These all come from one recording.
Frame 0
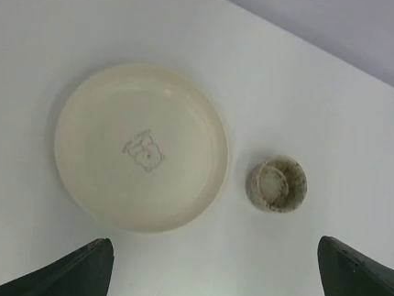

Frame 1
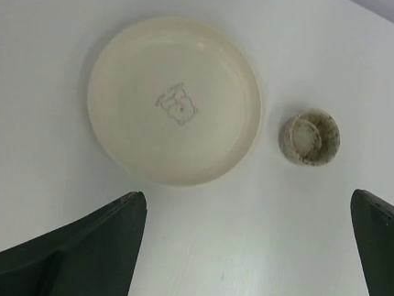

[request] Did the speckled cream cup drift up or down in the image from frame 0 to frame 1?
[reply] up
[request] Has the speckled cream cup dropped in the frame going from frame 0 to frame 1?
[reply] no
